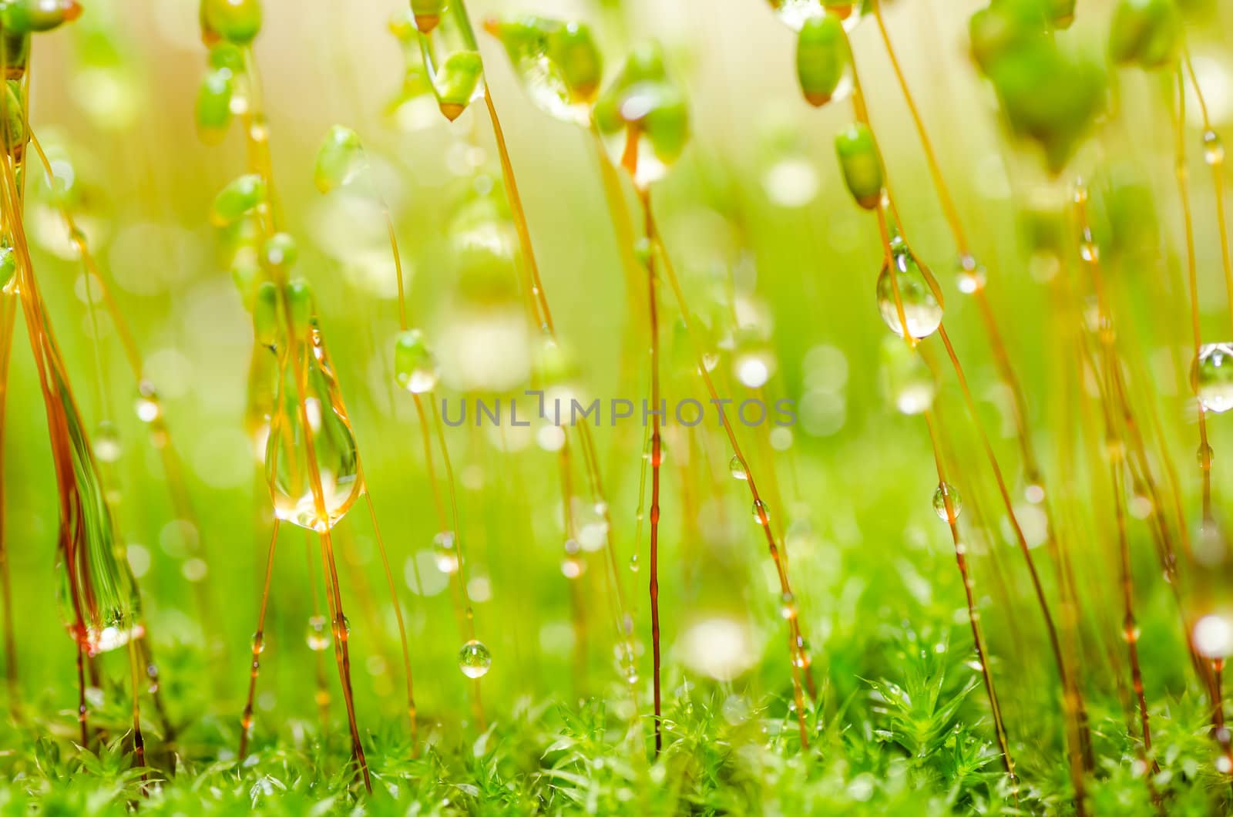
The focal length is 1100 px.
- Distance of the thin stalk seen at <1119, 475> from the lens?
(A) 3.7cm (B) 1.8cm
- (A)
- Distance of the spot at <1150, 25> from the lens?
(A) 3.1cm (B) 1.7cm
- (A)
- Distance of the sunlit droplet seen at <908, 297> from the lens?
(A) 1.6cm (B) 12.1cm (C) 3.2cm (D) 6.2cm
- (C)
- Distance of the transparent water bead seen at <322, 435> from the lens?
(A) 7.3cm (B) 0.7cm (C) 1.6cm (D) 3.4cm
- (D)
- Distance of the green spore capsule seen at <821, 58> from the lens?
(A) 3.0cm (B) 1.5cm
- (A)
